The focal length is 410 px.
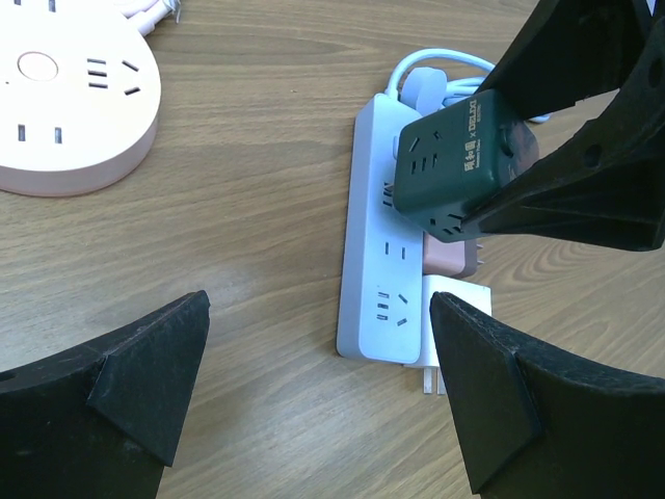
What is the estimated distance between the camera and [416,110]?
284 millimetres

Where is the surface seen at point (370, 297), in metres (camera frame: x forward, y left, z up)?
(0.227, -0.020, -0.024)

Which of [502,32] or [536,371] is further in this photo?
[502,32]

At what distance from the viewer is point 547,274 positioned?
1.156 feet

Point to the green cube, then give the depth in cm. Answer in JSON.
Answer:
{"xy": [462, 167], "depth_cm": 18.6}

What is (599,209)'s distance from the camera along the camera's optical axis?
15.8 centimetres

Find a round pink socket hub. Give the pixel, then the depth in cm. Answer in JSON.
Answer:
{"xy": [62, 104], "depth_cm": 17.7}

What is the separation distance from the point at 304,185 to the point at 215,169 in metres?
0.056

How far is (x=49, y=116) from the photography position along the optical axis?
0.173m

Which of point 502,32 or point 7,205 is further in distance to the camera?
point 502,32

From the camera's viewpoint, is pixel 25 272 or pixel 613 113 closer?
pixel 613 113

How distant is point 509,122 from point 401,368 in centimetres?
15.7

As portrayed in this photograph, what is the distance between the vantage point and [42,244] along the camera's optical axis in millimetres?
185

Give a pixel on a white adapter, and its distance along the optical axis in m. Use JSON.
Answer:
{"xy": [471, 292], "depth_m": 0.262}

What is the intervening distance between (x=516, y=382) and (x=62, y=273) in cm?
19.4

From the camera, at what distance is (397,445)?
245 millimetres

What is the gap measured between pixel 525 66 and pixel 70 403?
0.704 feet

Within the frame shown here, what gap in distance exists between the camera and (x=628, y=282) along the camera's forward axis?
16.17 inches

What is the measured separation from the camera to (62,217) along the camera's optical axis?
0.191 metres

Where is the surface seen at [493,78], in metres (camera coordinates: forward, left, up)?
(0.200, -0.078, 0.088)
